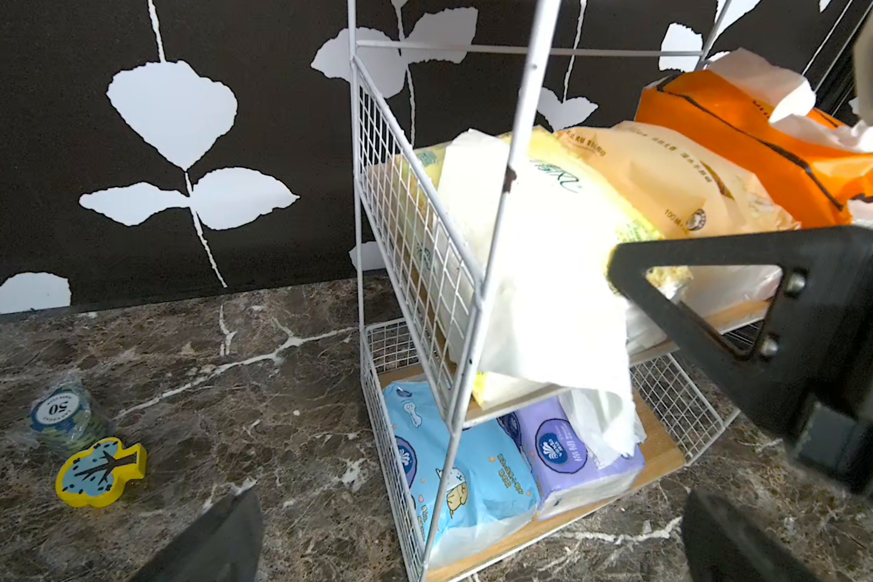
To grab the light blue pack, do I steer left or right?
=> right
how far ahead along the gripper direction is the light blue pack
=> 16.1 cm
